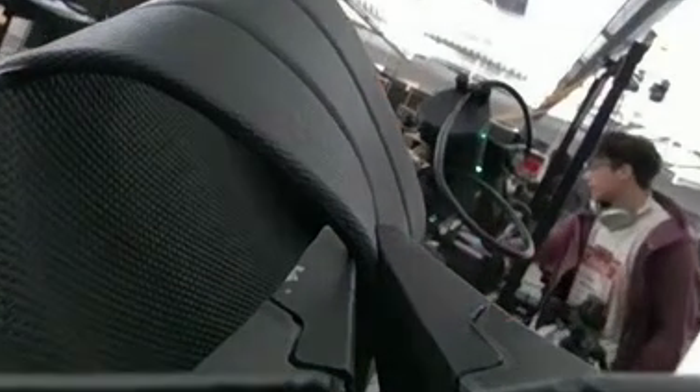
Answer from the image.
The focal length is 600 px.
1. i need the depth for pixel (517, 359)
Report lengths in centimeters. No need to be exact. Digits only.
6
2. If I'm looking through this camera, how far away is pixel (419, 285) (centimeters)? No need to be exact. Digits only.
8
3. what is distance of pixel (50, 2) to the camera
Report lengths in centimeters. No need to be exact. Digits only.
381
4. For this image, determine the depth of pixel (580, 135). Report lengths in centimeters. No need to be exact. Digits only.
192
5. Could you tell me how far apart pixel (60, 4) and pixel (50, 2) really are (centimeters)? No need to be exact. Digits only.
9
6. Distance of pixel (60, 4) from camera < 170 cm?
no
